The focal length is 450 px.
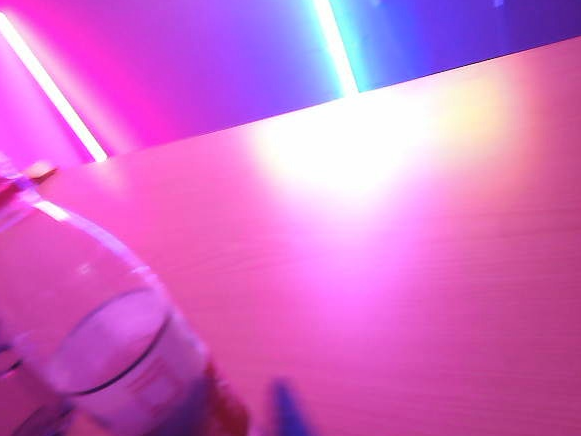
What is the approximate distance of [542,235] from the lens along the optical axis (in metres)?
0.34

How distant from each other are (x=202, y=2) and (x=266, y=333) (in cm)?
187.5

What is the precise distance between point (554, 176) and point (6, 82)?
2272 mm

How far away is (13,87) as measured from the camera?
6.704 feet

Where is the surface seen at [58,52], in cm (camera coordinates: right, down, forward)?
(-118.8, -84.7, 232.2)

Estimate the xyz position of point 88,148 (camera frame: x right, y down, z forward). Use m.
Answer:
(-1.093, -0.376, 2.457)

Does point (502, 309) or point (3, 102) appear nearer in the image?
point (502, 309)

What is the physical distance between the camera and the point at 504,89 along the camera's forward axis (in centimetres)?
55.5

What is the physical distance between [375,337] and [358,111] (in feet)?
1.40

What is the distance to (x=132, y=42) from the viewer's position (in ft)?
7.01

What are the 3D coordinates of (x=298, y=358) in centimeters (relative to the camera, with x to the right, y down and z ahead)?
(0.6, 10.4, 33.7)

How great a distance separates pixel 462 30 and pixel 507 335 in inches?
65.38

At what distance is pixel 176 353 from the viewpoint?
0.22m

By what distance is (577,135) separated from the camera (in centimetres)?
42.6

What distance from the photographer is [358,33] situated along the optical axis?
181.2cm

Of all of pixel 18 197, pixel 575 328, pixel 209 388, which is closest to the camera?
pixel 18 197

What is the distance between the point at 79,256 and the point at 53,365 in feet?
0.16

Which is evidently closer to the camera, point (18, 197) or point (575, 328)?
point (18, 197)

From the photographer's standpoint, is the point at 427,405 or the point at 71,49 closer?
the point at 427,405

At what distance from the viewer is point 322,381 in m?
0.31

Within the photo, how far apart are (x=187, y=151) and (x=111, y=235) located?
24.4 cm

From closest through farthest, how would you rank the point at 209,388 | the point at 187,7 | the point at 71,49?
1. the point at 209,388
2. the point at 187,7
3. the point at 71,49

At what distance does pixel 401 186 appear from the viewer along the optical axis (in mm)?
469
